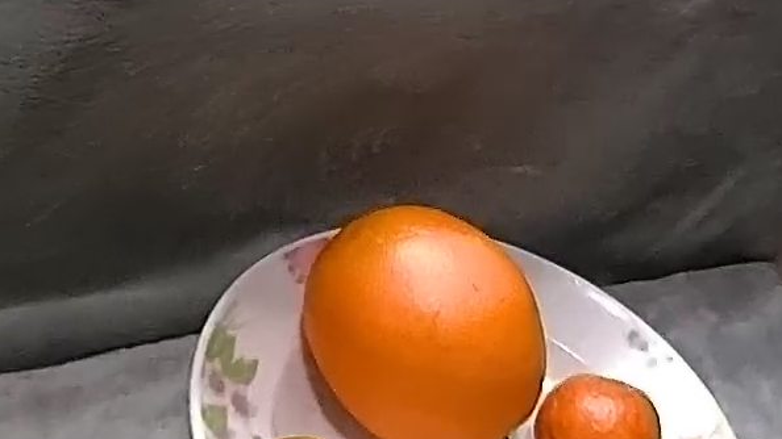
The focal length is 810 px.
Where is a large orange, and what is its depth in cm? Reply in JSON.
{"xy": [420, 323], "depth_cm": 20.7}
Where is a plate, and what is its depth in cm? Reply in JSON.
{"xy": [252, 383], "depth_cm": 22.5}
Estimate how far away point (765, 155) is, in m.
0.338
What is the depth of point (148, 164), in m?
0.212
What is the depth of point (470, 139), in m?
0.262
